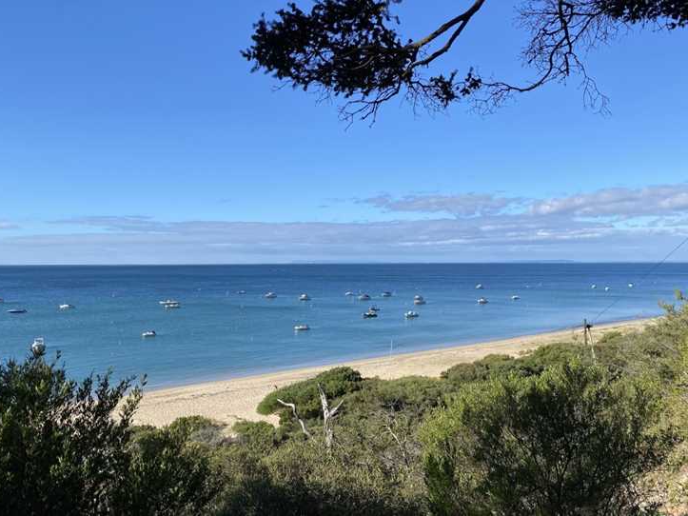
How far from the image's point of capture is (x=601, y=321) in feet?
179

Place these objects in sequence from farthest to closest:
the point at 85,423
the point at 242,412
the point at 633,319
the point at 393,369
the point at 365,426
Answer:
the point at 633,319, the point at 393,369, the point at 242,412, the point at 365,426, the point at 85,423

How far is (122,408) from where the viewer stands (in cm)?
419

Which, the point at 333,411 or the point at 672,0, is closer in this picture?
the point at 672,0

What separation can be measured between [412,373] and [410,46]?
25.5m

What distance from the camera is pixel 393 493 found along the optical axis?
6472mm

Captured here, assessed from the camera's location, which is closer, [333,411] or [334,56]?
[334,56]

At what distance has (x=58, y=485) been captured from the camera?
3.28 m

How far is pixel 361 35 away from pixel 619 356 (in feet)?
47.6

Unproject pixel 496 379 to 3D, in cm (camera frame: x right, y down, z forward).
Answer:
(184, 147, 606)

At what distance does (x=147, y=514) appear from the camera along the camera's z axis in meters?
3.67

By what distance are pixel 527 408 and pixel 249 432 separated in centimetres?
1132

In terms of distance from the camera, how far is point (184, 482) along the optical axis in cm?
408

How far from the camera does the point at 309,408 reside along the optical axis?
1788cm

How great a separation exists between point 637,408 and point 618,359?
12180 mm

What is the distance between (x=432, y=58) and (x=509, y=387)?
3656 millimetres

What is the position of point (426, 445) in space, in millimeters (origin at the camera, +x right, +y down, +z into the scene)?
(1112, 2525, 6724)

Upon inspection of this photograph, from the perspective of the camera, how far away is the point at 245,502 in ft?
18.1

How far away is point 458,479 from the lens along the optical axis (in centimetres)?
543

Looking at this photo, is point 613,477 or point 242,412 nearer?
point 613,477

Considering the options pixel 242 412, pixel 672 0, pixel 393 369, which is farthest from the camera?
pixel 393 369

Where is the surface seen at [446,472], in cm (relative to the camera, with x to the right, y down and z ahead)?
(100, 209, 485)

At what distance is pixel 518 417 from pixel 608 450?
2.83 ft
